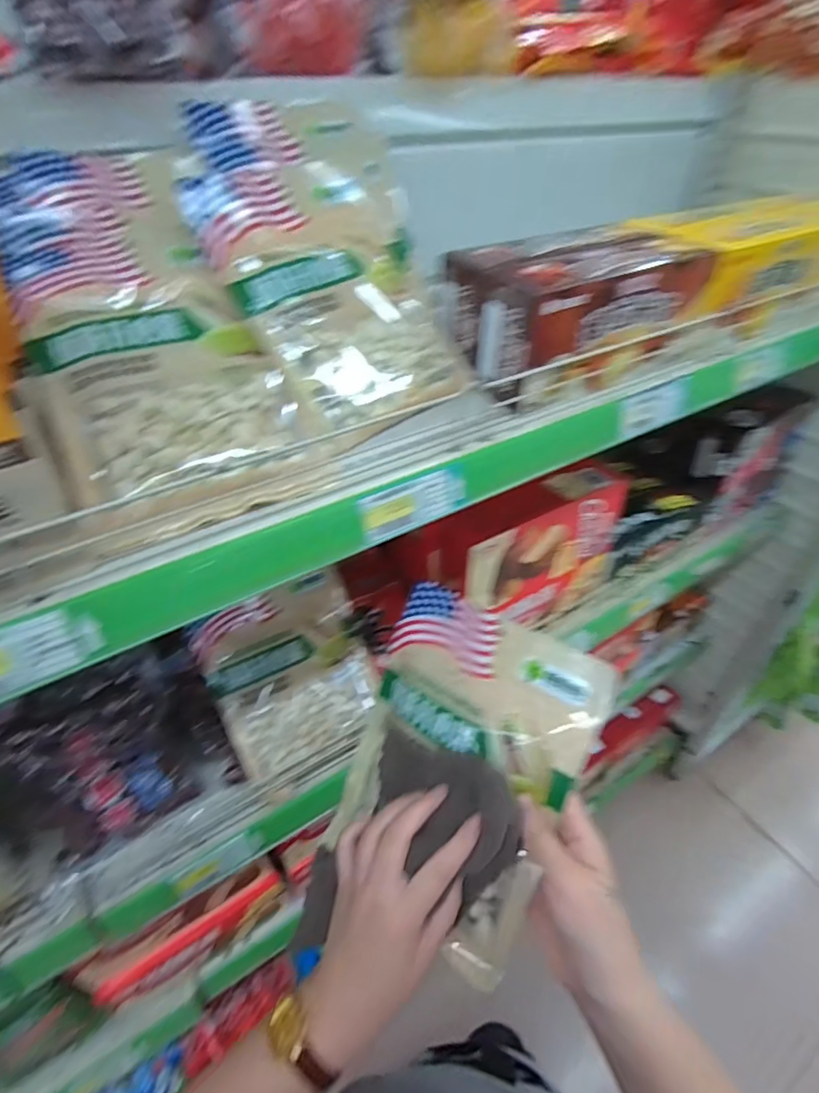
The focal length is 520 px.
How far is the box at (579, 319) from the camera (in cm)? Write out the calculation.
Endpoints: (445, 310), (714, 268)
Actual size ≈ 26.0 cm
Size in the image = √((714 - 445)² + (310 - 268)²) = 272 px
Distance = focal length × actual size / size in the image = 520 × 26.0 / 272 = 49.7 cm
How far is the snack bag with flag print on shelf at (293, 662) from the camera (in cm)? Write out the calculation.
Endpoints: (255, 597), (322, 754)
Actual size ≈ 20.0 cm
Size in the image = √((322 - 255)² + (754 - 597)²) = 171 px
Distance = focal length × actual size / size in the image = 520 × 20.0 / 171 = 60.8 cm
